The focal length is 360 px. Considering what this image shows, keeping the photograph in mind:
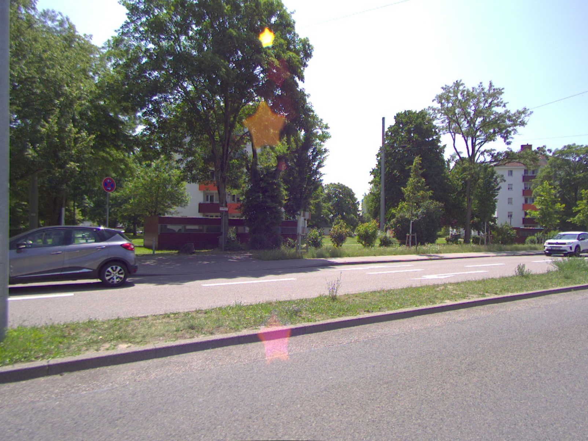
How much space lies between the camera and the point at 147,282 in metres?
9.38

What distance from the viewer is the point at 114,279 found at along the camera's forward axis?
32.7 ft

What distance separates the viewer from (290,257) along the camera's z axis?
1751 centimetres

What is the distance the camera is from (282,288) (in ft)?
28.1

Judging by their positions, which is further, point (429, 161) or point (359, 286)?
point (429, 161)

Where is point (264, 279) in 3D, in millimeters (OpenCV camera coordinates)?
(-858, 1619, 10307)

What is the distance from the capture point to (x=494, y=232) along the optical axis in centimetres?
4367

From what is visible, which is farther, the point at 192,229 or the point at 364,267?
the point at 192,229

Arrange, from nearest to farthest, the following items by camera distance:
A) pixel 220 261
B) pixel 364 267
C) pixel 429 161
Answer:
pixel 364 267
pixel 220 261
pixel 429 161

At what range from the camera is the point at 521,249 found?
1128 inches

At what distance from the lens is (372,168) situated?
132ft

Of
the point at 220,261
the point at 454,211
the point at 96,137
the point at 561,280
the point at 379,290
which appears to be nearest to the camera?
the point at 379,290

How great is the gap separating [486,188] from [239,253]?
70.1ft

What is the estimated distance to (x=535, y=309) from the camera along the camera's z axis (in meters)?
6.84

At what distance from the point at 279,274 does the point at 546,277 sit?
24.6ft

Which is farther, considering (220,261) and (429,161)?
(429,161)

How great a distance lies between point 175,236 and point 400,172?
76.6ft

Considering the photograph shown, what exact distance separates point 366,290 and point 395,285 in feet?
3.80

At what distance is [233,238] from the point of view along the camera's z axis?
909 inches

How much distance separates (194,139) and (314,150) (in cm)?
901

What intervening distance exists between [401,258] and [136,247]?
13.9 meters

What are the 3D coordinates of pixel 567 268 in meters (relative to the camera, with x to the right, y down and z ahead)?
(8.99, 1.53, 12.14)

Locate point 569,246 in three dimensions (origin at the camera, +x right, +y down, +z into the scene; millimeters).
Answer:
(18564, 1663, 24935)
